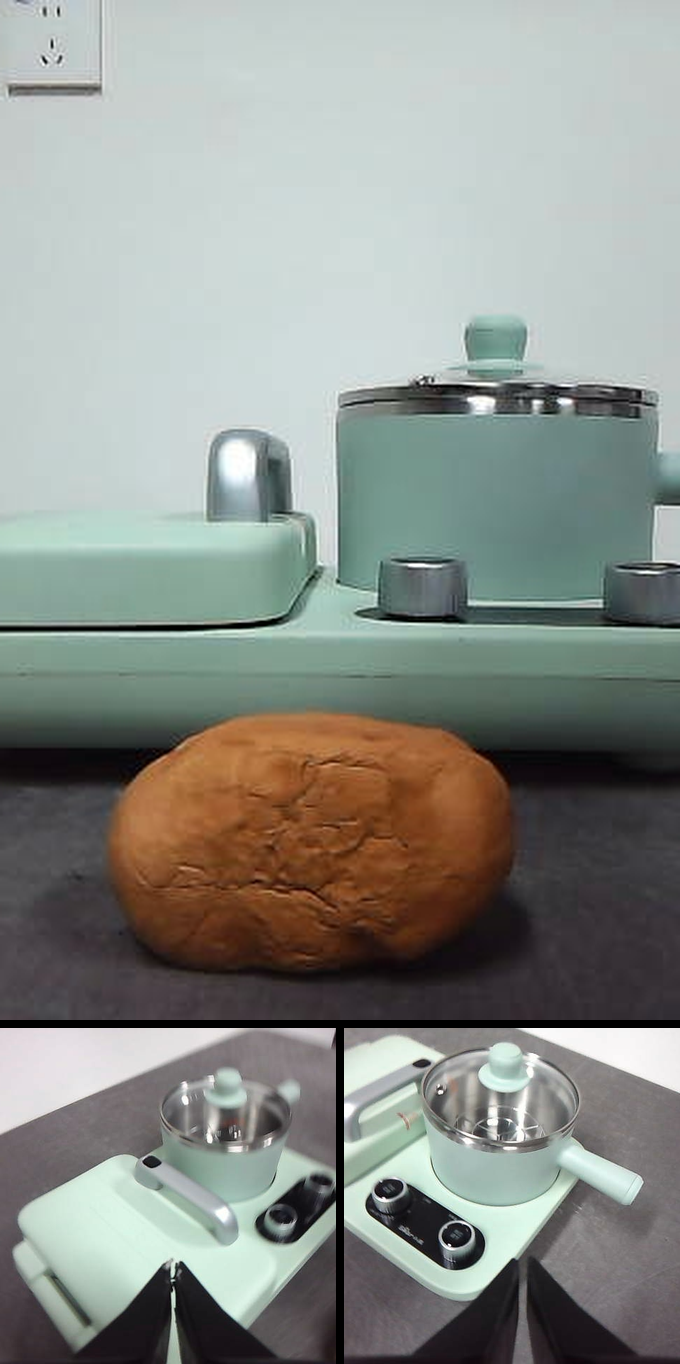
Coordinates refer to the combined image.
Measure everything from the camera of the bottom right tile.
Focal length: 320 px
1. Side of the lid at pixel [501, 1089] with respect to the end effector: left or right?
Easy: left.
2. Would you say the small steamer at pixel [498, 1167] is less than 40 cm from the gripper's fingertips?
yes
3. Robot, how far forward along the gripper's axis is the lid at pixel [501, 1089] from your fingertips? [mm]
Around 209 mm forward.
